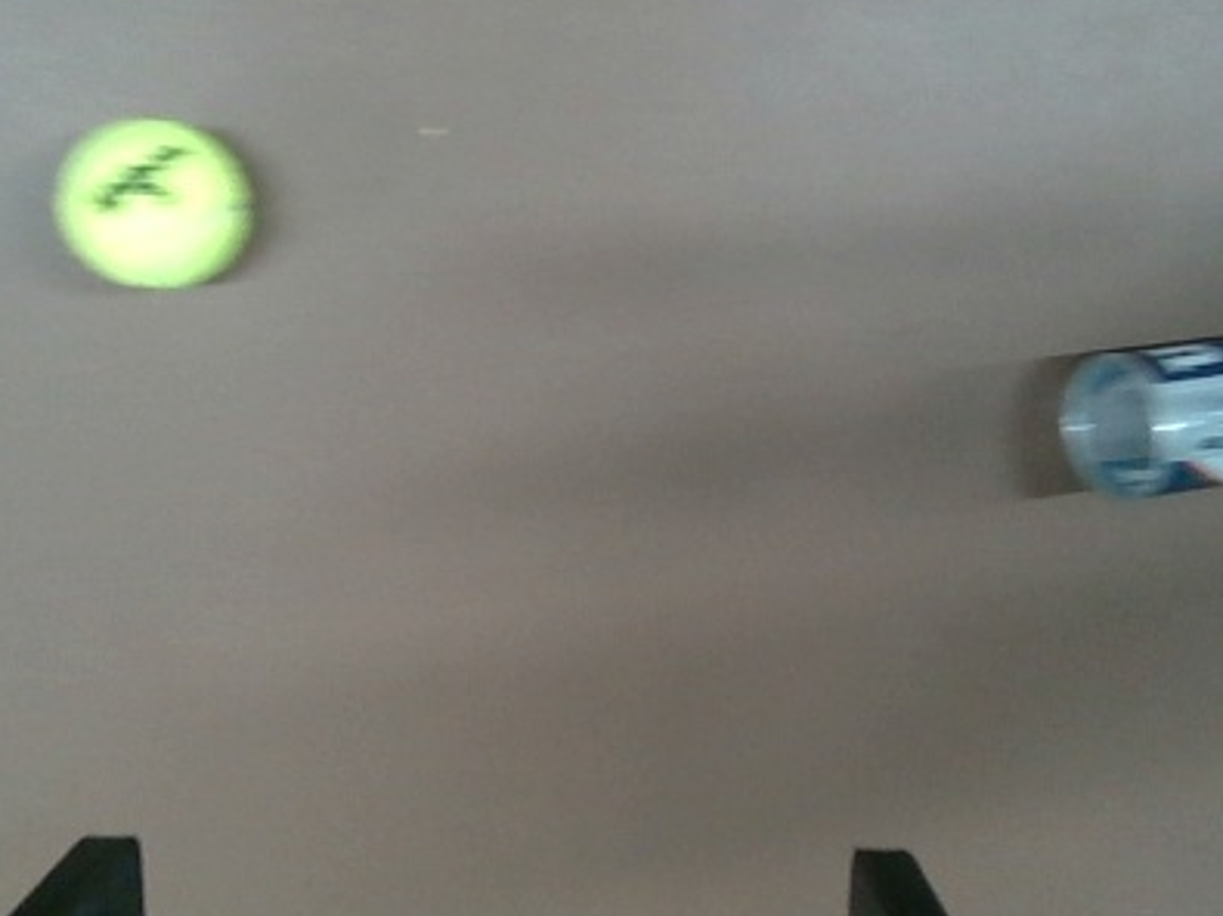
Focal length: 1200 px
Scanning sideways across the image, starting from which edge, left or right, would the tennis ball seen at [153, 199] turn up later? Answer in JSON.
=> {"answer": "right"}
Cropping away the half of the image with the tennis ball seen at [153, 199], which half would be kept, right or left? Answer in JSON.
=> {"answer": "right"}
